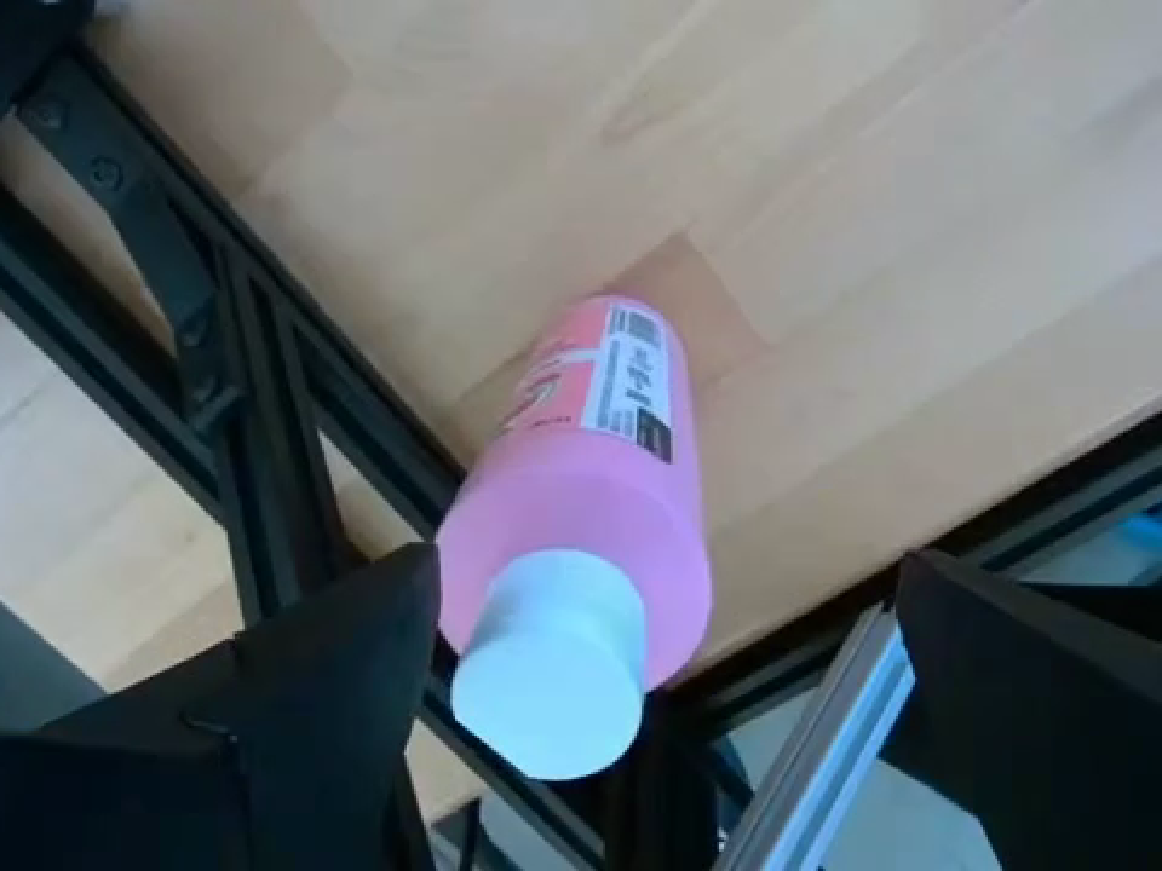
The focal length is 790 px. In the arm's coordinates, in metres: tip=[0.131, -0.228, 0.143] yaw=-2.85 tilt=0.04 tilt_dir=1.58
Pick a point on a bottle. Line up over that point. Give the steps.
Bottle: pixel (591, 538)
Where the gripper would land: (657, 519)
Error right in the image ≈ -0.010 m
Error up in the image ≈ -0.002 m
Image right, in the arm's axes = (cos(yaw), sin(yaw)) = (cos(-2.85), sin(-2.85)) = (-0.958, -0.287)
Image up, in the arm's axes = (-sin(yaw), cos(yaw)) = (0.287, -0.958)
Move = error right × image right + error up × image up = -0.010 × (-0.958, -0.287) + (-0.002) × (0.287, -0.958) = (0.009, 0.005) m
New position = tip + move = (0.131, -0.228) + (0.009, 0.005) = (0.140, -0.223) m
Distance to move = √(0.009² + 0.005²) = 0.010 m
Lined up before the move (within 0.02 m)? 0.010 < 0.02, so yes
